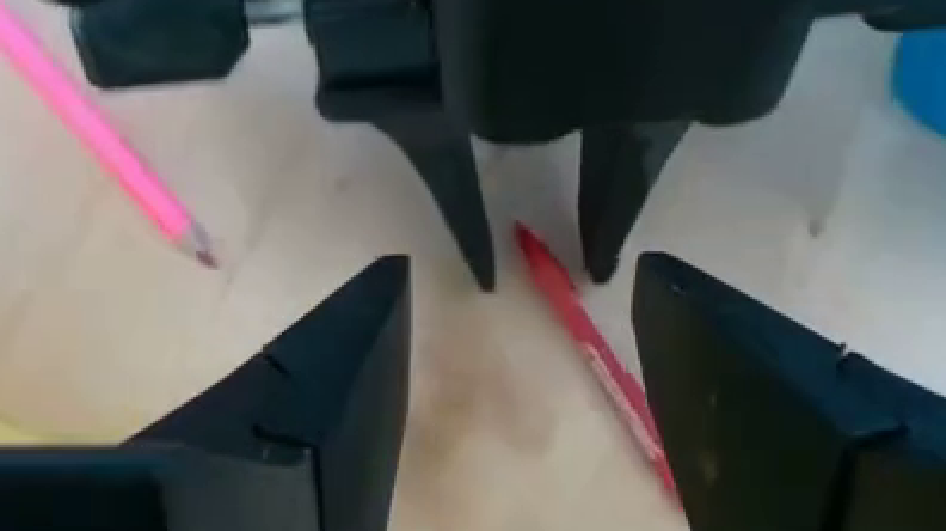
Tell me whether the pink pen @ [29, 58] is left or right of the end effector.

left

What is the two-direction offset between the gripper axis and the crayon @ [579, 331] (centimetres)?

right by 2.6 centimetres, then down by 5.8 centimetres

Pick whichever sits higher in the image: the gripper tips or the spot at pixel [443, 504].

the gripper tips

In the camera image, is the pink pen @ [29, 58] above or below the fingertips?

above

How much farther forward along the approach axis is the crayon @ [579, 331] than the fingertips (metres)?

approx. 0.083 metres

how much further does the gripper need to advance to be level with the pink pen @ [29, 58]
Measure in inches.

approx. 5.0 inches

